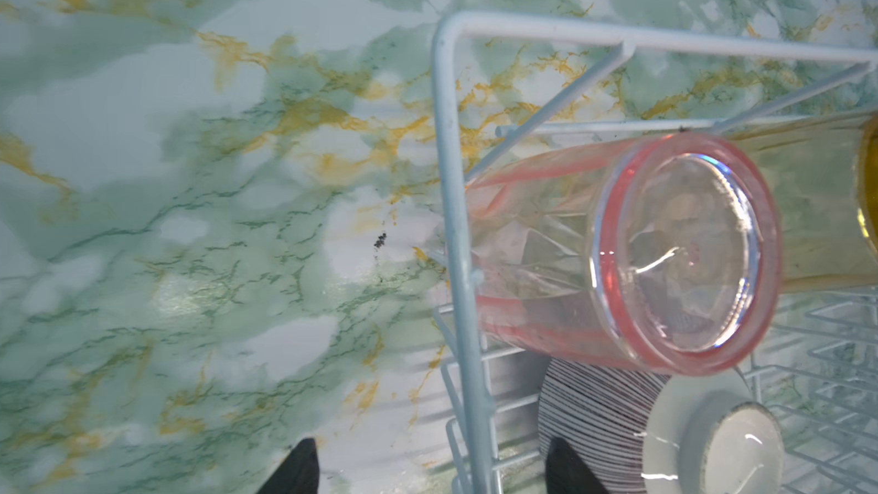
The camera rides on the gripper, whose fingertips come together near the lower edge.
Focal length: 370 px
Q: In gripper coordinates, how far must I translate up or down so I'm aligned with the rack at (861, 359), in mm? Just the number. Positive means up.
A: -144
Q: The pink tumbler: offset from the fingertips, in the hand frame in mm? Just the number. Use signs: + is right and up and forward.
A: (50, 47, 22)
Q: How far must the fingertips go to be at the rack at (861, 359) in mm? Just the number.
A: 445
